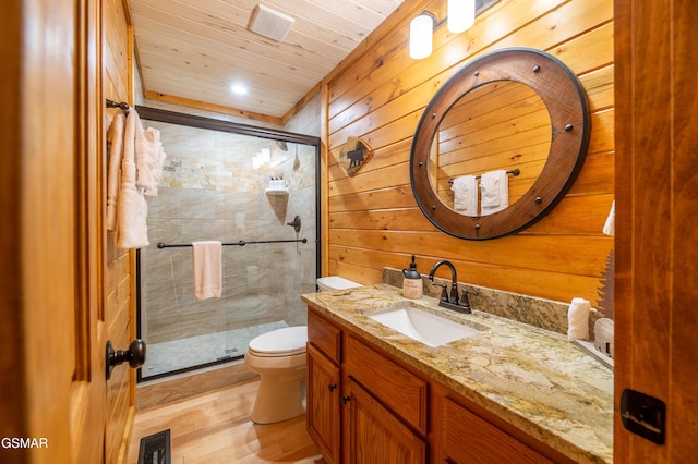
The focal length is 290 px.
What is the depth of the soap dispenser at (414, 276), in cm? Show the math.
Endpoints: (413, 254), (413, 299)
True size ≈ 23.1 cm
Size in pixels = 299 − 254 = 45 px
Depth = focal length × true size ÷ size in pixels = 290 × 23.1 ÷ 45 = 148.9 cm
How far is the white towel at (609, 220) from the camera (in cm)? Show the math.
Endpoints: (612, 201), (611, 236)
True size ≈ 9.7 cm
Size in pixels = √((612 − 611)² + (236 − 201)²) = 35 px
Depth = focal length × true size ÷ size in pixels = 290 × 9.7 ÷ 35 = 80.4 cm
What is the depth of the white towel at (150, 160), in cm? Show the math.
Endpoints: (137, 115), (154, 196)
True size ≈ 37.3 cm
Size in pixels = √((154 − 137)² + (196 − 115)²) = 83 px
Depth = focal length × true size ÷ size in pixels = 290 × 37.3 ÷ 83 = 130.3 cm
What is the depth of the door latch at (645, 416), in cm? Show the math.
Endpoints: (624, 388), (663, 444)
True size ≈ 9.1 cm
Size in pixels = √((663 − 624)² + (444 − 388)²) = 68 px
Depth = focal length × true size ÷ size in pixels = 290 × 9.1 ÷ 68 = 38.8 cm
